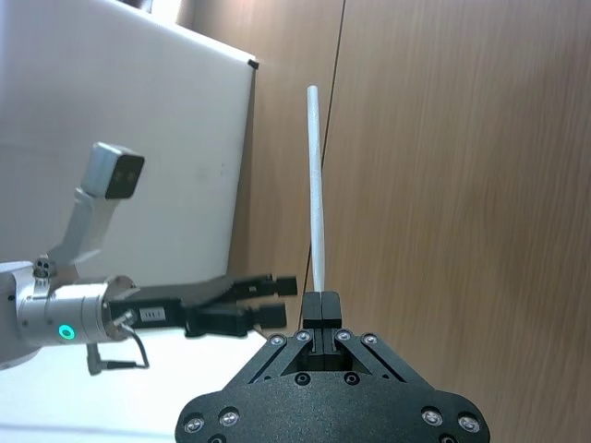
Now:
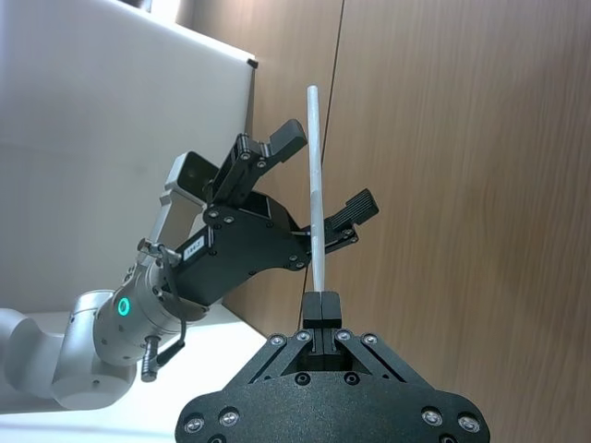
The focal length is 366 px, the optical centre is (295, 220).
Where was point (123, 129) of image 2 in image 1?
[123, 129]
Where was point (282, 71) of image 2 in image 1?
[282, 72]
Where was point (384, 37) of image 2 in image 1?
[385, 38]
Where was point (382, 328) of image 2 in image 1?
[383, 328]
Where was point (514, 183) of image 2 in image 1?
[515, 184]
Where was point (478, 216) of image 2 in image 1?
[479, 217]
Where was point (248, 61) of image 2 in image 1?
[249, 62]
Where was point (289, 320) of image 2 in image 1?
[289, 321]
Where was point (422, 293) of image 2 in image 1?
[422, 294]
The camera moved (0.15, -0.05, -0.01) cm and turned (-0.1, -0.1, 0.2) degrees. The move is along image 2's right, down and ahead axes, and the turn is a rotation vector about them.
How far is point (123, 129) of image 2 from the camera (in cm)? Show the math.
Match in image 1: (123, 129)
Lens distortion: small
Corrected for the turn = (123, 129) rotated by (0.1, 0.1, -0.2) degrees = (123, 129)
Shift in x = 123 - 123 = 0 px, too small to triangulate
Estimated depth ≈ 86.4 cm
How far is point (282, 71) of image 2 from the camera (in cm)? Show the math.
Match in image 1: (282, 72)
Lens distortion: small
Corrected for the turn = (282, 72) rotated by (0.1, 0.1, -0.2) degrees = (282, 71)
Shift in x = 282 - 282 = 0 px, too small to triangulate
Estimated depth ≈ 90.3 cm
